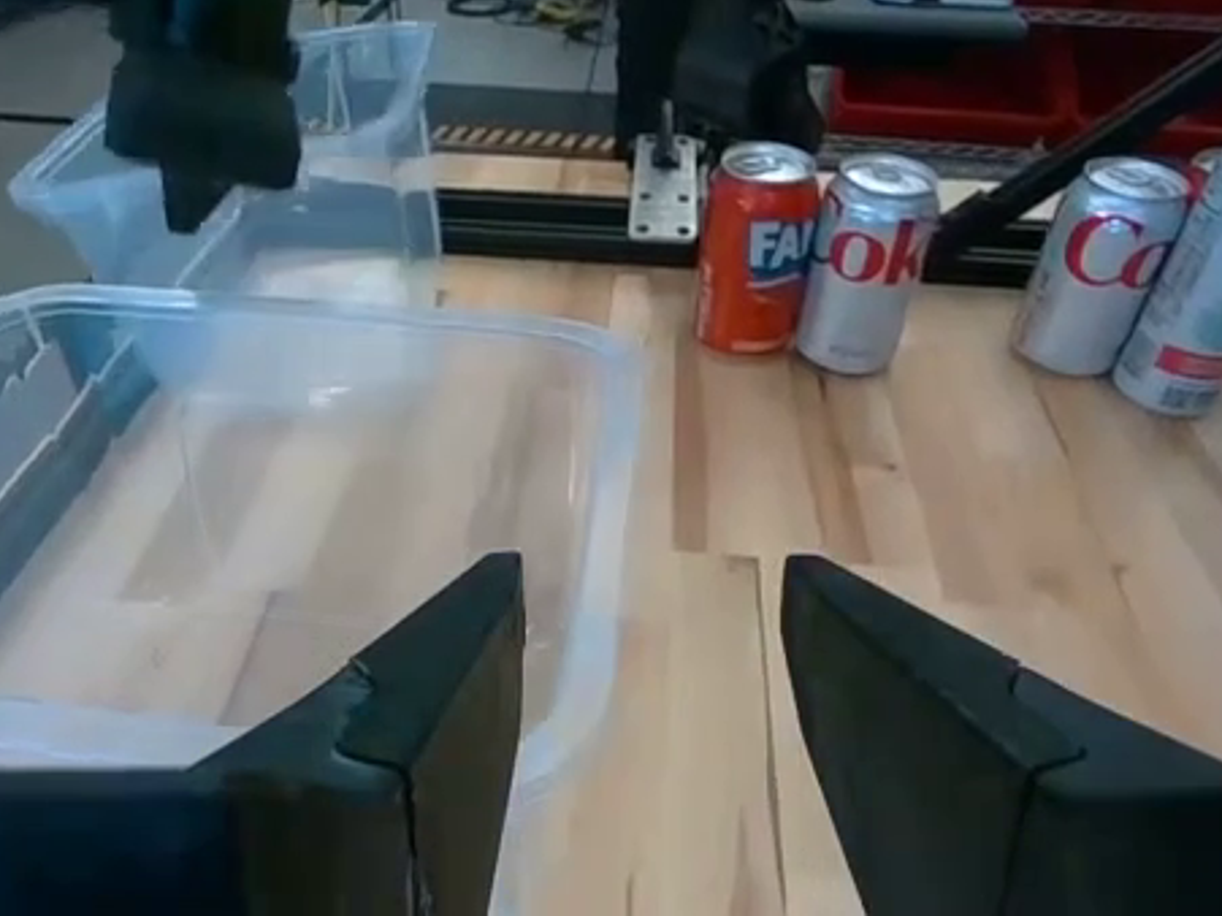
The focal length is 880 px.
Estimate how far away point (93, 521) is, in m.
0.452
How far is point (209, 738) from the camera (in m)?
0.199
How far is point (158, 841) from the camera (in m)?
0.035
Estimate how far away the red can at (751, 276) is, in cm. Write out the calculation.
Actual size ≈ 12.4 cm
Endpoints: (740, 350), (771, 144)
Size in the image = √((771 - 740)² + (350 - 144)²) = 208 px
Distance from the camera = focal length × actual size / size in the image = 880 × 12.4 / 208 = 52.5 cm
